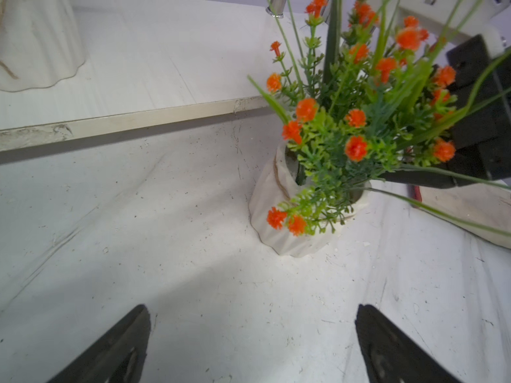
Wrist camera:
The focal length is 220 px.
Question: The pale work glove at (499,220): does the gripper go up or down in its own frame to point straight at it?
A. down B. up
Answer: A

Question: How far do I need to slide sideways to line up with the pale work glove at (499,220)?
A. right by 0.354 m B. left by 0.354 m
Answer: A

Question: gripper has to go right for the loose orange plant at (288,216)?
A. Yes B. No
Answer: A

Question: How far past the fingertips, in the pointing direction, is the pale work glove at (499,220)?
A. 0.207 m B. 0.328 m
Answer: A

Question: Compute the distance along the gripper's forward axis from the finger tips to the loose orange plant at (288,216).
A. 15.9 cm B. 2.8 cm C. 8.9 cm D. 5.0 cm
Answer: D

